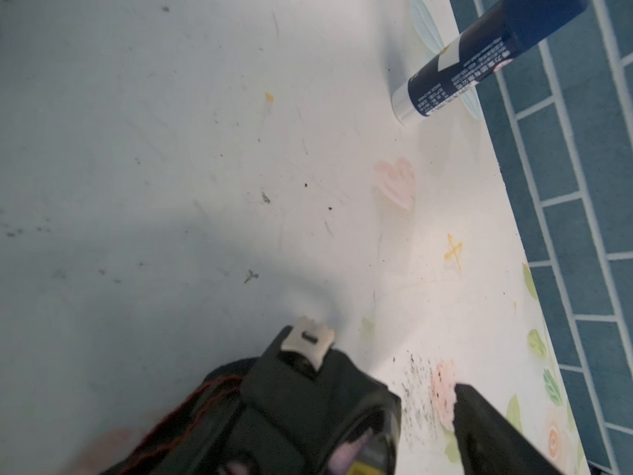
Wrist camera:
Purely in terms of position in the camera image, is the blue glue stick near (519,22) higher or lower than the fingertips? higher
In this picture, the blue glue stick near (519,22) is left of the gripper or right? right
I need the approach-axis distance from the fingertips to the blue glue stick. 0.091m
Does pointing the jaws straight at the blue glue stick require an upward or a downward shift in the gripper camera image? up
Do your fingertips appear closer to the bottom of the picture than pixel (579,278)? yes
